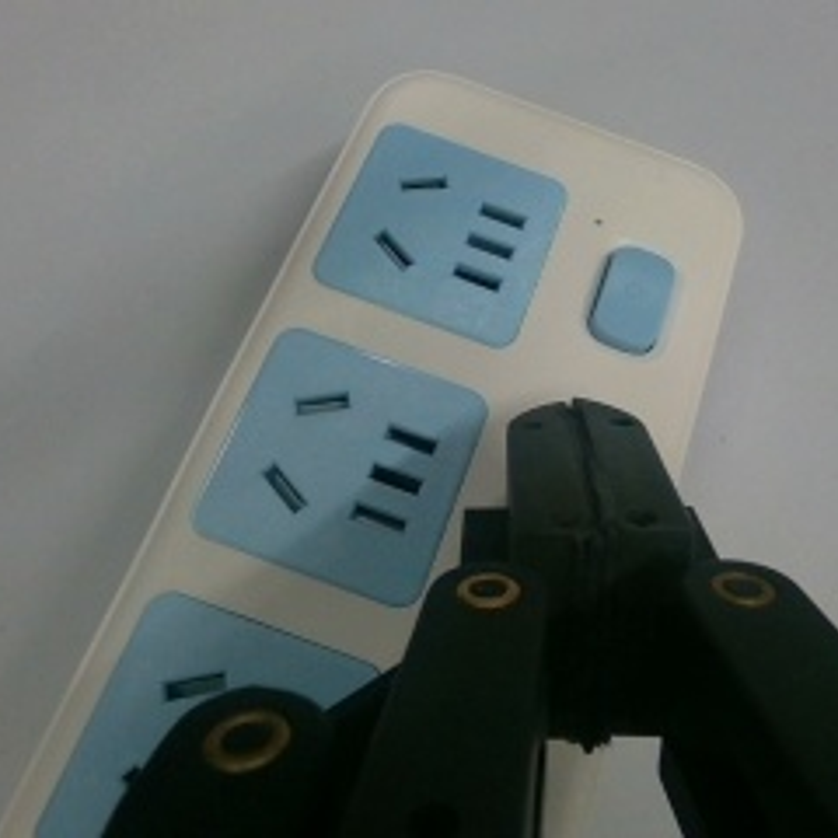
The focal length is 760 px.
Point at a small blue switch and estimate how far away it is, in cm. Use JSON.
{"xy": [637, 288], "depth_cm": 12.7}
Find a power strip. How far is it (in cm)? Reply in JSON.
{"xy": [501, 284], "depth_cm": 12.4}
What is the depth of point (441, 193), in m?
0.13
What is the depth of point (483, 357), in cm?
12.0
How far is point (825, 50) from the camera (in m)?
0.19
